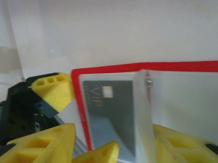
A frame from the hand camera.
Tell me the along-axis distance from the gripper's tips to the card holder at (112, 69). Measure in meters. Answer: approximately 0.06 m
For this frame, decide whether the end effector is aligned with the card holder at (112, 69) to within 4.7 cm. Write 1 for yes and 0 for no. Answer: 1
